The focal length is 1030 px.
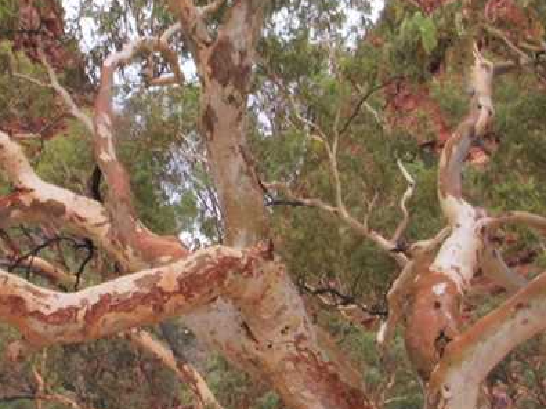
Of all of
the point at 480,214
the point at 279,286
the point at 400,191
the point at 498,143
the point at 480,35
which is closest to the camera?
the point at 279,286

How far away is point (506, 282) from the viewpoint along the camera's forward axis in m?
8.27

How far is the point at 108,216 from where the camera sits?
6547 millimetres

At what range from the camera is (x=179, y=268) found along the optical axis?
5.50m

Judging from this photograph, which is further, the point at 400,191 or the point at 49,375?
the point at 49,375

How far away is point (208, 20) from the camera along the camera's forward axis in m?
9.01

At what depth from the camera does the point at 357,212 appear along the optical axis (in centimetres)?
1584

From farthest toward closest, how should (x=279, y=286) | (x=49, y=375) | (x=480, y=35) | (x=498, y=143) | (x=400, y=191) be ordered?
(x=49, y=375) → (x=400, y=191) → (x=498, y=143) → (x=480, y=35) → (x=279, y=286)

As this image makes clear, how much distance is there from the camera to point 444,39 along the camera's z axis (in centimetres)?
877

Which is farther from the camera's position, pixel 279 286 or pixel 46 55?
pixel 46 55

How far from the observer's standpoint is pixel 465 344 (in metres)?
5.93

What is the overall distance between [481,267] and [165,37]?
3.40 m

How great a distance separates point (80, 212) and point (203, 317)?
1.14 metres

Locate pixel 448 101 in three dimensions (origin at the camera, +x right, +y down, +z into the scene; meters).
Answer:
(2.15, -1.26, 13.32)

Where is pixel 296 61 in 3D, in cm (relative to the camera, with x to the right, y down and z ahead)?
(24, -152, 1126)

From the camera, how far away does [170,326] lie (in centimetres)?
1147

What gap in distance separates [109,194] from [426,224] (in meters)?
10.3

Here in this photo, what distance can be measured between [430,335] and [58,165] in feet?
28.0

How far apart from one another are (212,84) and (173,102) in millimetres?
7949

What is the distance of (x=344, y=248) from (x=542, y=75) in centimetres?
515

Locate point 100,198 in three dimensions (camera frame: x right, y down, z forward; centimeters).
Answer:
(-120, -5, 716)

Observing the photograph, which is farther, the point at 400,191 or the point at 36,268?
the point at 400,191

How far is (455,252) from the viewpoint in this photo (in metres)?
6.89
